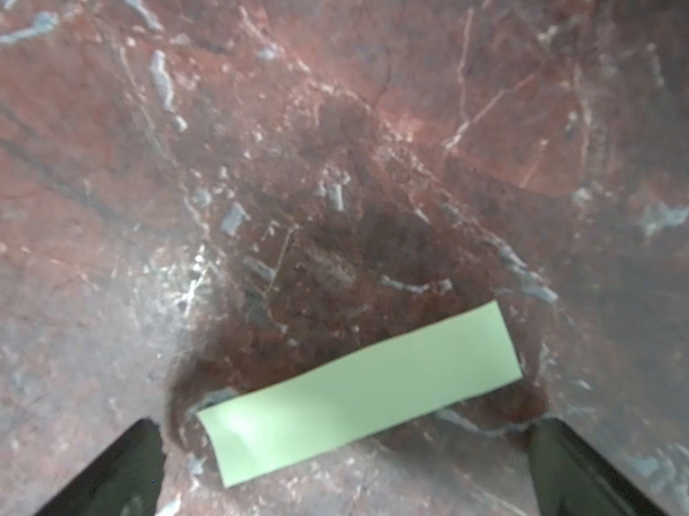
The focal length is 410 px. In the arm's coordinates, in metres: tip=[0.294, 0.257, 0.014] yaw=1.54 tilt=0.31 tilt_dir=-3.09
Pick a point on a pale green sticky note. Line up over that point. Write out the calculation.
Pale green sticky note: at (445, 363)
Where the gripper would land: (348, 429)
Gap right in the image ≈ 0.022 m
Gap up in the image ≈ 0.017 m
Image right, in the arm's axes = (cos(yaw), sin(yaw)) = (cos(1.54), sin(1.54)) = (0.031, 1.000)
Image up, in the arm's axes = (-sin(yaw), cos(yaw)) = (-1.000, 0.031)
Move = gap right × image right + gap up × image up = 0.022 × (0.031, 1.000) + 0.017 × (-1.000, 0.031) = (-0.016, 0.023) m
Target = tip + move = (0.294, 0.257) + (-0.016, 0.023) = (0.278, 0.280) m
Length of the move = √((-0.016)² + 0.023²) = 0.028 m
Already lined up (within 0.02 m)? 0.028 ≥ 0.02, so no
